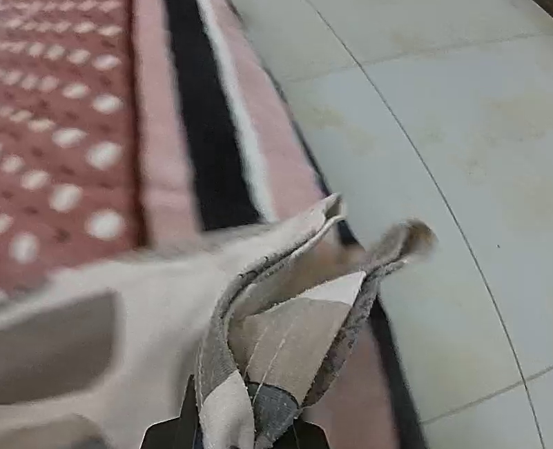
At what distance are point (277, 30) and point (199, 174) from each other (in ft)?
3.465

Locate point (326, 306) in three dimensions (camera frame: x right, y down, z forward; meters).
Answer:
(0.013, 0.021, 0.106)

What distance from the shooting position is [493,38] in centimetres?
103.9

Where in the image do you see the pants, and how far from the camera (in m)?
(272, 336), 0.104 m

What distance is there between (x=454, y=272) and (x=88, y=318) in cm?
68.5

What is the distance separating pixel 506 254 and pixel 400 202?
0.235m

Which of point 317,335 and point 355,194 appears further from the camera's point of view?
point 355,194

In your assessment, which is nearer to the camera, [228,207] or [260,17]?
[228,207]

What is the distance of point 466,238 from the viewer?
760mm

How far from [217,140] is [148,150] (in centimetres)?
4.5

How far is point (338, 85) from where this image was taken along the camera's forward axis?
39.38 inches

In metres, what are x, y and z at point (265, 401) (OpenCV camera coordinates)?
(-0.002, 0.040, 0.090)

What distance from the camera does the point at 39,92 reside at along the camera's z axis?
33.1cm

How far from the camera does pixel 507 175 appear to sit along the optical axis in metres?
0.813

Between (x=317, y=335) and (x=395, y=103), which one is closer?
(x=317, y=335)

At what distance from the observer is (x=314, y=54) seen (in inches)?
42.27

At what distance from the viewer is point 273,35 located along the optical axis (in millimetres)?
1141

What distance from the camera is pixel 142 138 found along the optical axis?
0.267m
